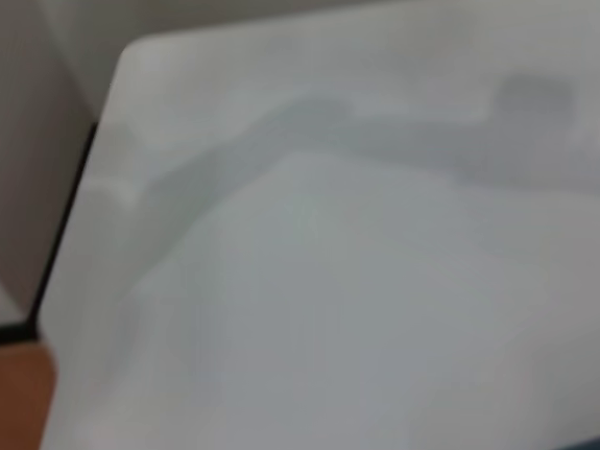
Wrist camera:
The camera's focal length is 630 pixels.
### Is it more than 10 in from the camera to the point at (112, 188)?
Yes

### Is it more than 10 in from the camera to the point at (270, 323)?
Yes

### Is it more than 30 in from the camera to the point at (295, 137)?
No

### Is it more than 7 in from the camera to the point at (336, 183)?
Yes

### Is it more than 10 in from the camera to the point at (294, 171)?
Yes

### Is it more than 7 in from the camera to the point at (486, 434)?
Yes

